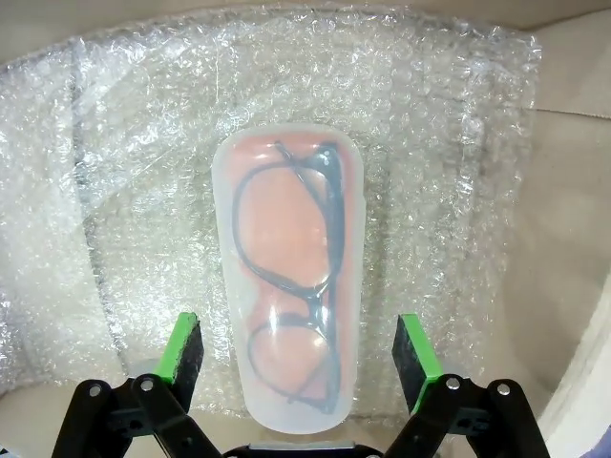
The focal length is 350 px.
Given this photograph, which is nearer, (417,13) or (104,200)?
(417,13)

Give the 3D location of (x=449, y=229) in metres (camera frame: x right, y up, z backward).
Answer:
(0.070, 0.003, -0.159)

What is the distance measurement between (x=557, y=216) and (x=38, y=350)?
338 millimetres

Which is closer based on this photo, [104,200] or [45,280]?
[104,200]

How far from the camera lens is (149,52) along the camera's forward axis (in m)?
0.14

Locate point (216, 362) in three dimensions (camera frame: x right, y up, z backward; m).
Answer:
(-0.056, -0.078, -0.201)

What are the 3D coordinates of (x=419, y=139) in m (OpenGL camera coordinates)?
(0.052, 0.044, -0.149)

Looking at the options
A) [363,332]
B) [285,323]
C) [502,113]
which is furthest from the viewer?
[363,332]

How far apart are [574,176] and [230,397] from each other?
0.23m

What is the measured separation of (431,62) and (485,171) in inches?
2.16

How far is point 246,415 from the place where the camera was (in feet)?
0.70

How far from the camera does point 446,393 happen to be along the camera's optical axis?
0.09 m

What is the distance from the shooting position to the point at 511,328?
12.7 centimetres

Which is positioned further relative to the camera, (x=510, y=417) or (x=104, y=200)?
(x=104, y=200)

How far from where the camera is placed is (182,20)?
13.0cm

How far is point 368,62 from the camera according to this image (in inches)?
5.43

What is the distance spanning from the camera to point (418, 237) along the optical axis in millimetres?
164

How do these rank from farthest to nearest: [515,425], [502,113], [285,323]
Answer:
[285,323]
[502,113]
[515,425]

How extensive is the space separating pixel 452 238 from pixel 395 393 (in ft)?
0.35

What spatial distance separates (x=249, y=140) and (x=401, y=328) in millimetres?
98

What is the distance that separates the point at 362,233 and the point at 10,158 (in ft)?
0.70

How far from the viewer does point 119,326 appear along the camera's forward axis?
19.5cm

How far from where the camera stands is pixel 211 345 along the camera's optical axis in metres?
0.20
